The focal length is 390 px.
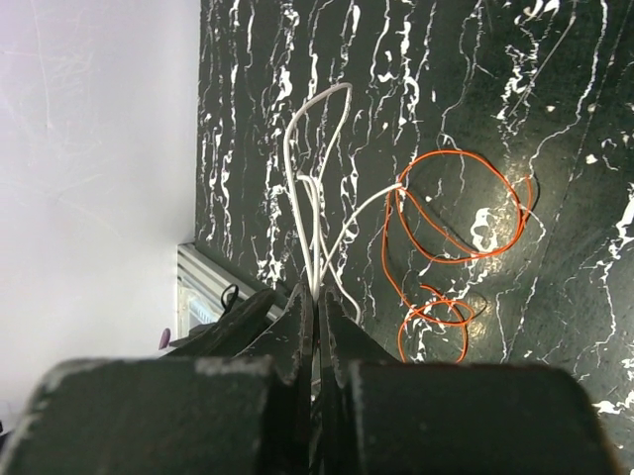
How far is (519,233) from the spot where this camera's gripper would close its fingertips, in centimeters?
24.1

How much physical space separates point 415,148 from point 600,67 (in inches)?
6.12

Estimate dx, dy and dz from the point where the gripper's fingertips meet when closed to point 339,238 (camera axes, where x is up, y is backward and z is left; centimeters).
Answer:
(2.3, -30.7, -2.3)

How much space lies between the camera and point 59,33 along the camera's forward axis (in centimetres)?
56.3

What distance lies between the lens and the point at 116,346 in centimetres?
79.3

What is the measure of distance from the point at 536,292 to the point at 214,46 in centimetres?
57.3

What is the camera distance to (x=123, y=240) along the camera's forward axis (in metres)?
0.731

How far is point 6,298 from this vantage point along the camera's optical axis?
0.630 m

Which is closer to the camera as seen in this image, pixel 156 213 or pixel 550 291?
pixel 550 291

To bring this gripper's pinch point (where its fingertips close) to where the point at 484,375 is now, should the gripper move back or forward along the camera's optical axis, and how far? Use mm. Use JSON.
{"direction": "back", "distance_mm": 116}

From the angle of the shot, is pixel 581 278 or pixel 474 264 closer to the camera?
pixel 581 278

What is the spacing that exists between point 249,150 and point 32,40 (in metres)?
0.340

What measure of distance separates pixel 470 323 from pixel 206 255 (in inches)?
20.14

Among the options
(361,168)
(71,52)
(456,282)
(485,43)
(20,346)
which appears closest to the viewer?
(485,43)

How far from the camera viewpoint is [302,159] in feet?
1.638

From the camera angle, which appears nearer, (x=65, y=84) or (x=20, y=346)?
(x=65, y=84)

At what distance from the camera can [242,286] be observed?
2.138 feet

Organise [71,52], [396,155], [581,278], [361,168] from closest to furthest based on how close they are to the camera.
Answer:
[581,278] < [396,155] < [361,168] < [71,52]

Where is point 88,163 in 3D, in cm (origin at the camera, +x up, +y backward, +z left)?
(13.1, -64.6, 39.0)

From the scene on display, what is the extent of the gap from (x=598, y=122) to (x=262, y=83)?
40.8cm

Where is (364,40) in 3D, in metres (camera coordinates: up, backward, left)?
(0.212, -0.405, -0.045)

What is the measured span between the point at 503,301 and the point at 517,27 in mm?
224

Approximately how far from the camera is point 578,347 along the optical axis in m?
0.302

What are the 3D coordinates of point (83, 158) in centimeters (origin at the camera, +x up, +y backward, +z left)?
(13.8, -63.8, 39.4)

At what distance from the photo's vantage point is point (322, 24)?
443 millimetres

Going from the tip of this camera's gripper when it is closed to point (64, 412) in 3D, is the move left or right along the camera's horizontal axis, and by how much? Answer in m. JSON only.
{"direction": "left", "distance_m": 0.019}

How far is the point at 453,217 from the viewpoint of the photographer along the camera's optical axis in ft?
1.188
